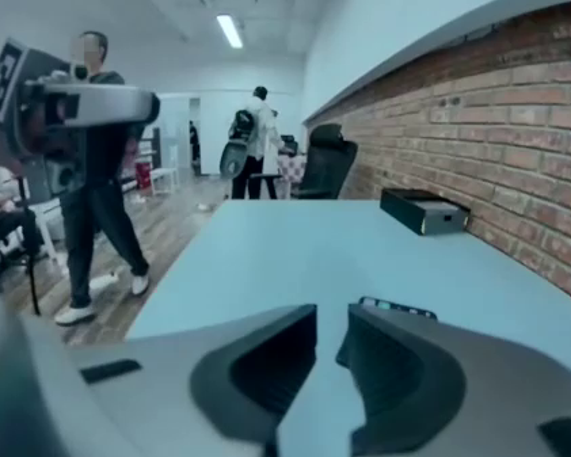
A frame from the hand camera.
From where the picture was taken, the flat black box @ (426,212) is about 45.3 centimetres away.
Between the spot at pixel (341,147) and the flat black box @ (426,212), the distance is 89.3 centimetres.
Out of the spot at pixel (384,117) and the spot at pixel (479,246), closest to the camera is the spot at pixel (479,246).
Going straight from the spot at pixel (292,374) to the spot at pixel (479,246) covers 60.8 centimetres.
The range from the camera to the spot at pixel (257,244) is 47.3 centimetres.
